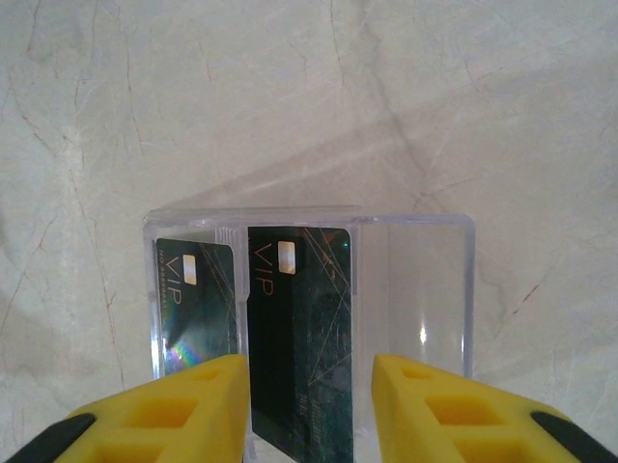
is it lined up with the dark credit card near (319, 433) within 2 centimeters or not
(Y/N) N
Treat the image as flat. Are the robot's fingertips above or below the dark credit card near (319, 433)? In the image, the robot's fingertips are above the dark credit card near (319, 433).
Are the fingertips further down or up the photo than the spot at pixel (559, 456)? In the photo, the fingertips appear further up.
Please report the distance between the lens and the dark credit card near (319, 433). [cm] The camera is 11.8 centimeters from the dark credit card near (319, 433).
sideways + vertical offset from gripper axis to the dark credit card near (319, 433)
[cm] The sideways and vertical offset from the gripper's axis to the dark credit card near (319, 433) is 0.3 centimeters right and 3.6 centimeters down.
